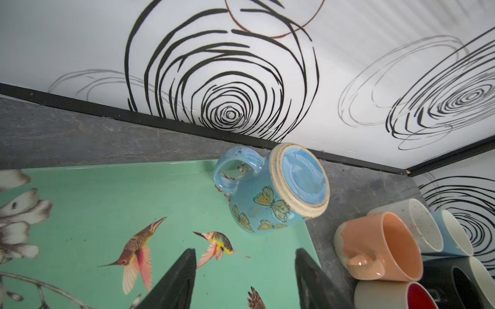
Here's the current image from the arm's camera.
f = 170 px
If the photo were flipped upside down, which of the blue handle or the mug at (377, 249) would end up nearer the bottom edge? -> the blue handle
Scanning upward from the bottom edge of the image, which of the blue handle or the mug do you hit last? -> the blue handle
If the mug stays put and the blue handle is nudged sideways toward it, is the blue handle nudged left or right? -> right
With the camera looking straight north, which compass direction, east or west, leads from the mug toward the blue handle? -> west
